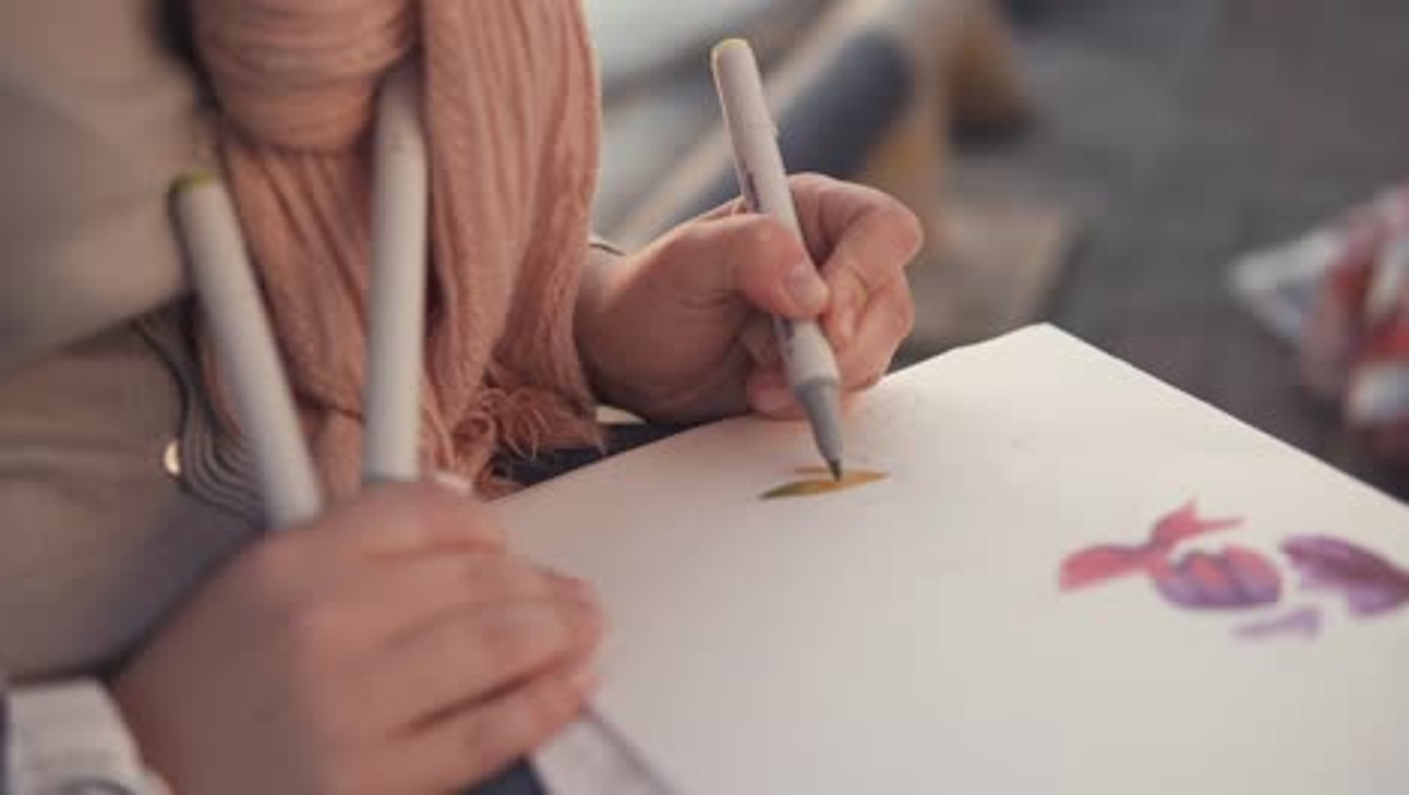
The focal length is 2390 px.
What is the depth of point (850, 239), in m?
0.76
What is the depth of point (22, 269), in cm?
63.1
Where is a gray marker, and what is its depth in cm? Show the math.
Pixel: (778, 203)
Opposite edges: (730, 40), (838, 477)
Span in pixels = √((838 − 730)² + (477 − 40)²) = 450 px
True span ≈ 14.0 cm
Distance from the camera = focal length × true span ÷ span in pixels = 2390 × 14.0 ÷ 450 = 74.4 cm
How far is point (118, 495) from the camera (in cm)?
67.0
